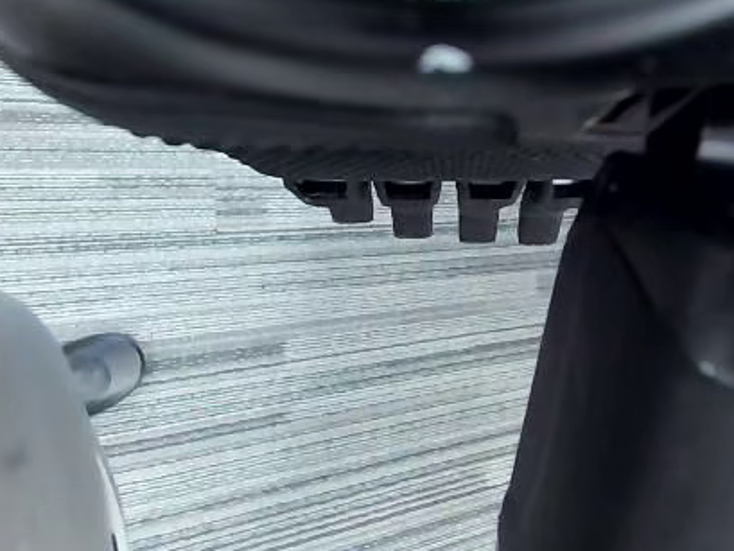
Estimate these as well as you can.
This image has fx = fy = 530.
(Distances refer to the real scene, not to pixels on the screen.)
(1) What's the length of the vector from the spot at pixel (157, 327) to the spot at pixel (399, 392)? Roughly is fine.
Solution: Close to 252 millimeters.
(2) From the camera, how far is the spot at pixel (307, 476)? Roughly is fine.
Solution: Depth: 580 millimeters.
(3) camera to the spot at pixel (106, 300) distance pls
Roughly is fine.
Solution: 539 millimeters.
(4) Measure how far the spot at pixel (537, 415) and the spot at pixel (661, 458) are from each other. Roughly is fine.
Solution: I'd say 22 millimeters.
